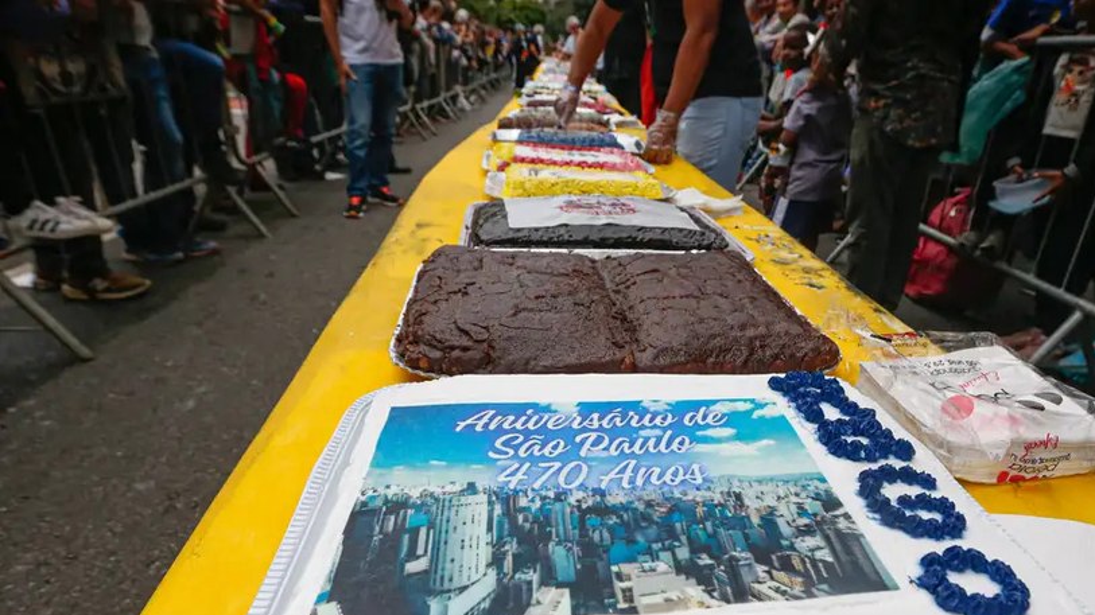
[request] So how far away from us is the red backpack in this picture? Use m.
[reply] 2.59 m
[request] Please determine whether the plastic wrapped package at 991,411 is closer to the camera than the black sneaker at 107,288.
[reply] yes
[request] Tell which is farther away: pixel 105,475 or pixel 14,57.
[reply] pixel 14,57
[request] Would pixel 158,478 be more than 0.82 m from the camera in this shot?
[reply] yes
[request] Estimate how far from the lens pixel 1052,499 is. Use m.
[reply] 0.77 m
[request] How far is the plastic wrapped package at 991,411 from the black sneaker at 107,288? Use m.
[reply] 2.40 m
